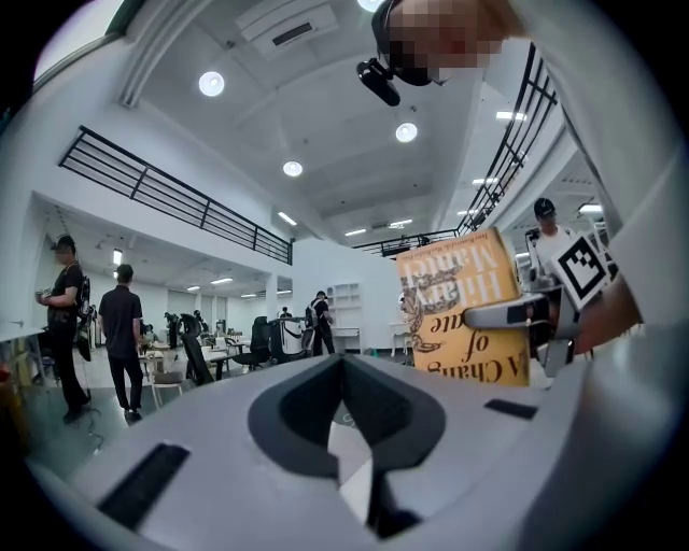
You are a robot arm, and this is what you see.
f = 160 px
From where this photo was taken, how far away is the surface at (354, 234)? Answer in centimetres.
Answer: I'd estimate 861.3 centimetres.
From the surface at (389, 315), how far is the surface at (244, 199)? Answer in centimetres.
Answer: ~487.7 centimetres
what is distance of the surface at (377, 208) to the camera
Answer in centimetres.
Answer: 699.2 centimetres or so.
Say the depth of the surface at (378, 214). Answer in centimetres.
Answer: It's roughly 744.3 centimetres from the lens.
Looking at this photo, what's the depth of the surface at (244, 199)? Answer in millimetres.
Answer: That's 3782 millimetres.
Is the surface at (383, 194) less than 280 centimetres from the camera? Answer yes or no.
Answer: no
